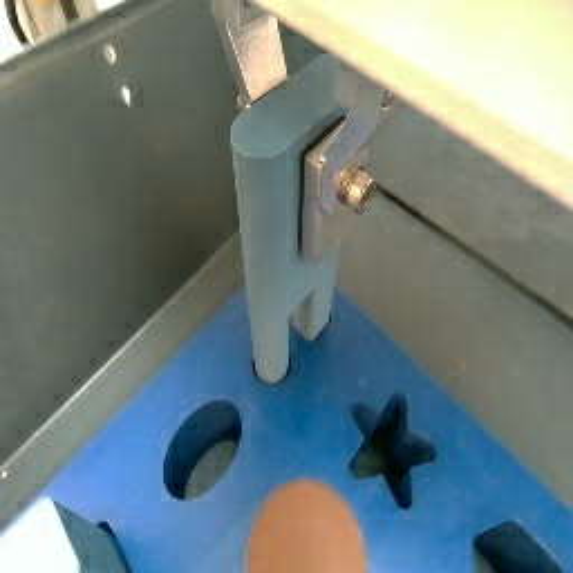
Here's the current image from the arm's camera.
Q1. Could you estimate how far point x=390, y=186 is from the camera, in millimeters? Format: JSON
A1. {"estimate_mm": 341}

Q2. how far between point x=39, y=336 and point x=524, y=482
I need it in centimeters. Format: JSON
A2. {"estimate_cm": 28.8}

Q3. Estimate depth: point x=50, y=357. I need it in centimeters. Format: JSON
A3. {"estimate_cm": 23.2}

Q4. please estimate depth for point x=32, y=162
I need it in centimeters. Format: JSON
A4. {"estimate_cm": 19.8}

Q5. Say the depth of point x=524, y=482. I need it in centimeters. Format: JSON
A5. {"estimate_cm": 17.3}

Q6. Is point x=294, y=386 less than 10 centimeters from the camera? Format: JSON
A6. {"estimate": false}

